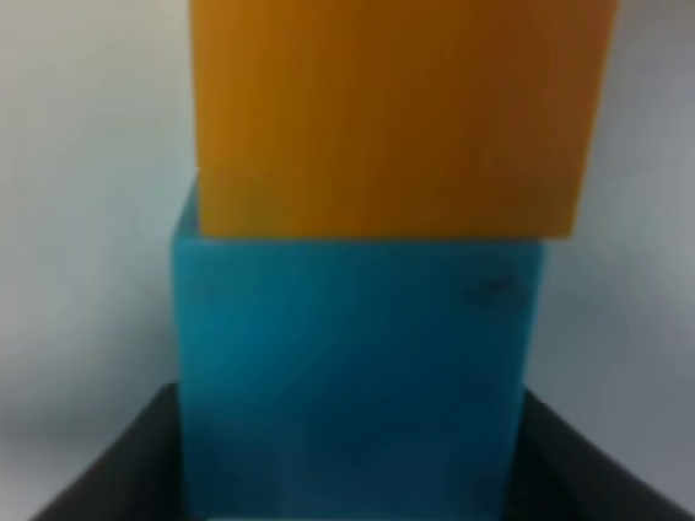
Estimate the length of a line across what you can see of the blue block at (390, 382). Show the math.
Physical size ≈ 4.3 cm
Endpoints: (181, 357), (522, 398)
Size in pixels = √((522 − 181)² + (398 − 357)²) = 343 px
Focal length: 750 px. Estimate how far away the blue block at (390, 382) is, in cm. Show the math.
Distance = focal length × physical size / size in pixels = 750 × 4.3 / 343 = 9.4 cm
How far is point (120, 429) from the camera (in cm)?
13.0
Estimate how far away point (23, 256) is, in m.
0.111
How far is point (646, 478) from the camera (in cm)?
9.1
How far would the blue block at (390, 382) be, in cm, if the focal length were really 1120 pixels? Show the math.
Distance = focal length × physical size / size in pixels = 1120 × 4.3 / 343 = 14.0 cm
